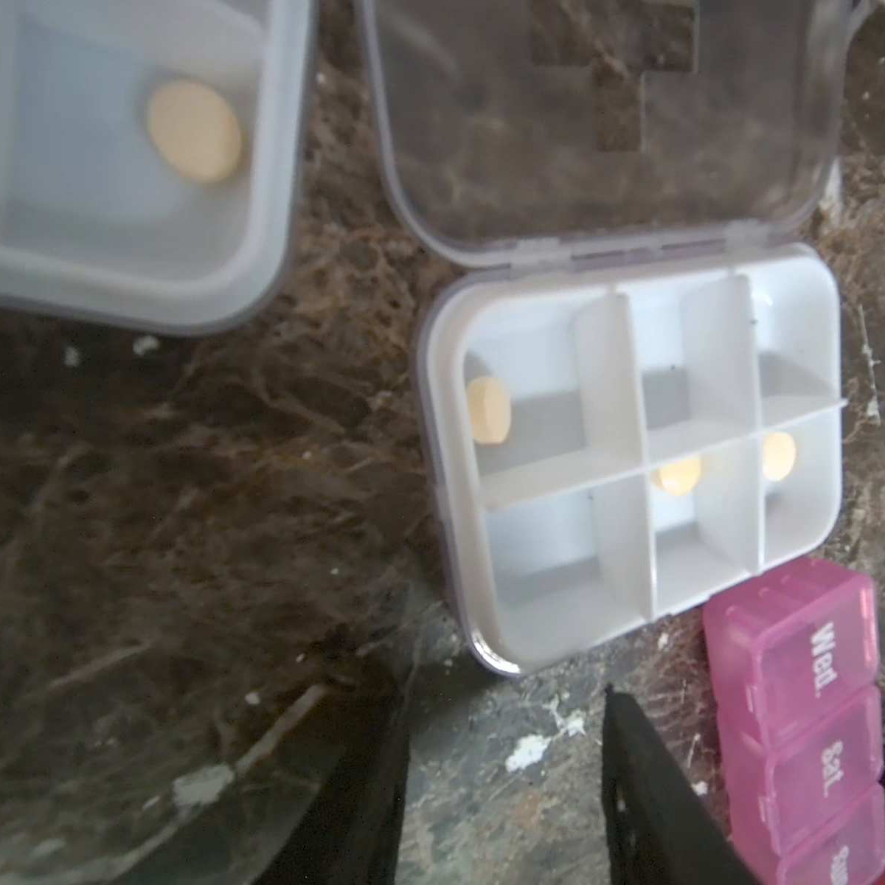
**Splitting the image with a vertical line between the white pillbox at <633, 461> and the pale pillbox at <32, 153>, is the white pillbox at <633, 461> in the left or right part?**
Right

**A horizontal scan of the image sees the pale pillbox at <32, 153> before the white pillbox at <633, 461>. At which edge, left or right, does the scan finish?**
Right

